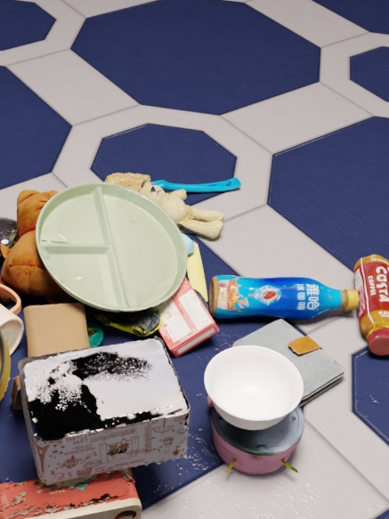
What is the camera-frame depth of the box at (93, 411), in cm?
97.9
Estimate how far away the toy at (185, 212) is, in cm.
136.0
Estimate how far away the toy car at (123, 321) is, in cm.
119.0
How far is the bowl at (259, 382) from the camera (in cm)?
100.0
